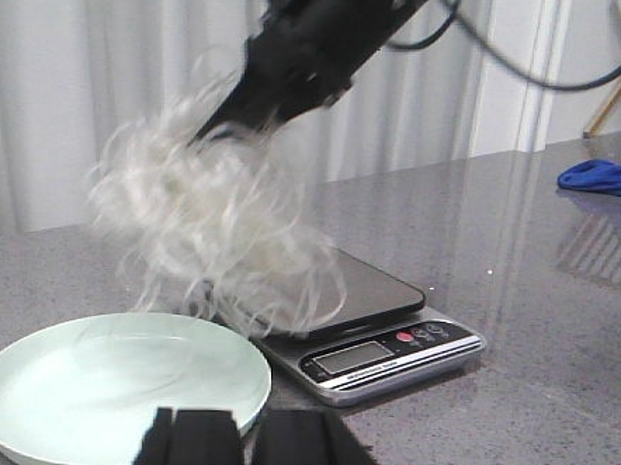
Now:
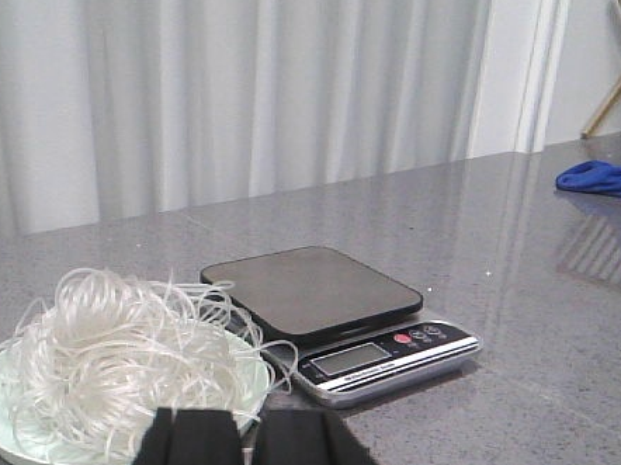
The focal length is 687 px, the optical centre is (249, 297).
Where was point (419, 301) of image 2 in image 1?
[421, 299]
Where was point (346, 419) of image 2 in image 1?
[348, 417]
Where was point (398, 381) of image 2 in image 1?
[400, 380]
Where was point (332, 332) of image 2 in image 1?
[334, 330]
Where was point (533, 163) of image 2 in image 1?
[534, 162]
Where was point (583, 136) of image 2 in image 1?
[585, 135]
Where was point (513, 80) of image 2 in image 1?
[514, 79]
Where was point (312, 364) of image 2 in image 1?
[314, 362]
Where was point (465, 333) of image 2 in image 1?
[468, 332]
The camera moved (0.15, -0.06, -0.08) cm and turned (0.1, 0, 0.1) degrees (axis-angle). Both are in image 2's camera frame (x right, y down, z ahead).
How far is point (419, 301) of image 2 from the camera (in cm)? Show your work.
Same point in image 1: (421, 299)
Lens distortion: small
Without the rotation = (421, 299) rotated by (-0.1, 0, -0.1) degrees = (421, 300)
Shift in x = 421 − 419 = 2 px, too small to triangulate
Depth by eye ≈ 52.2 cm
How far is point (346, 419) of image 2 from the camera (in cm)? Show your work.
Same point in image 1: (348, 417)
Lens distortion: small
Without the rotation = (348, 417) rotated by (-0.1, 0, -0.1) degrees = (348, 418)
Shift in x = 348 − 346 = 2 px, too small to triangulate
Depth by eye ≈ 43.4 cm
